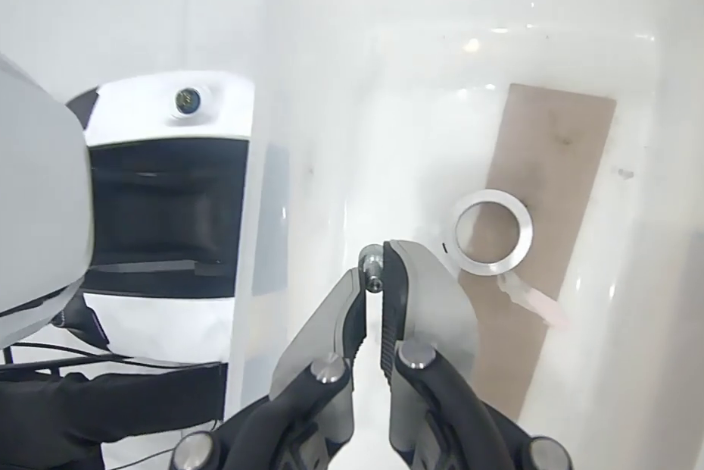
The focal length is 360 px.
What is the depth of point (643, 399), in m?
0.21
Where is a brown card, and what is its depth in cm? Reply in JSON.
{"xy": [571, 135], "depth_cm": 20.7}
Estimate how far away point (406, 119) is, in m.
0.23
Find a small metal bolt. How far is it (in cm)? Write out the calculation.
Location: (369, 261)
Edge pixels: (370, 245), (370, 292)
Apparent size = 292 - 245 = 47 px
Actual size ≈ 1.7 cm
Distance = focal length × actual size / apparent size = 360 × 1.7 / 47 = 13.0 cm
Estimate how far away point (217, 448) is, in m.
0.07
